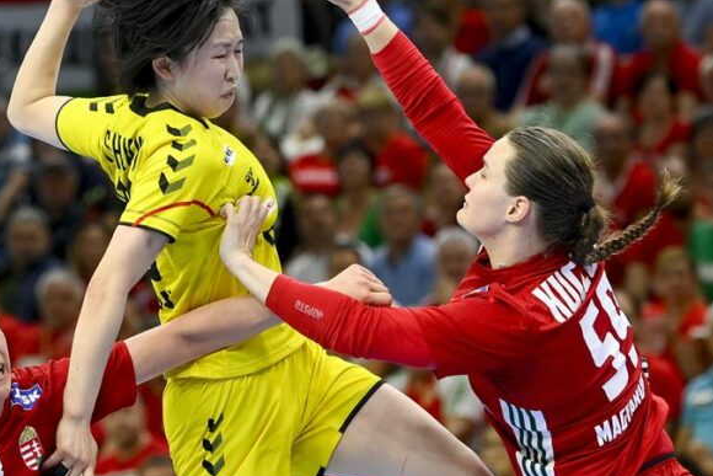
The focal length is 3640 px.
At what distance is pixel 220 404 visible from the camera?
884 centimetres

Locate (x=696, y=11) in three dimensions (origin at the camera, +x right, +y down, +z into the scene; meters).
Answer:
(1.98, -1.32, 21.25)

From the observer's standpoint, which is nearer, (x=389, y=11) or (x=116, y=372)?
(x=116, y=372)

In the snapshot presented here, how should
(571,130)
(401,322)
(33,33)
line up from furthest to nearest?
1. (33,33)
2. (571,130)
3. (401,322)

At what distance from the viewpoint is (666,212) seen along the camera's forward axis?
18.0 m

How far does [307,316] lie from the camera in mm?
7986

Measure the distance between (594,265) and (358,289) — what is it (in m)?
0.55

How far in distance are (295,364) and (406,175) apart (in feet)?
37.3

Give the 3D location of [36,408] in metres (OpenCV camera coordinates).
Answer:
(-0.75, 0.40, 8.51)

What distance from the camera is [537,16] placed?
72.4ft

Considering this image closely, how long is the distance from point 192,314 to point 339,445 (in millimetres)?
550

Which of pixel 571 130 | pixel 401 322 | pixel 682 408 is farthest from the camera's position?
pixel 571 130

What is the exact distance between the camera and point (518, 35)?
71.0ft

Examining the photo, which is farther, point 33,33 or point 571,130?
point 33,33

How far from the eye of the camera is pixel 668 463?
8.37 meters

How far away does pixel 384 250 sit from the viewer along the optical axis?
18.8 metres

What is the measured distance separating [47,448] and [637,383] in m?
1.39

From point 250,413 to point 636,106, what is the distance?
1164 cm

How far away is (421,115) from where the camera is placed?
356 inches

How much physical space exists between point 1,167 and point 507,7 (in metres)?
3.32

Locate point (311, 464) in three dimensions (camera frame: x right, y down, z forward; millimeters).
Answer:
(-111, 560, 9014)

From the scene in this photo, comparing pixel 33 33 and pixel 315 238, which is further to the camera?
pixel 33 33

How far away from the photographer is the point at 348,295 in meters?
8.18
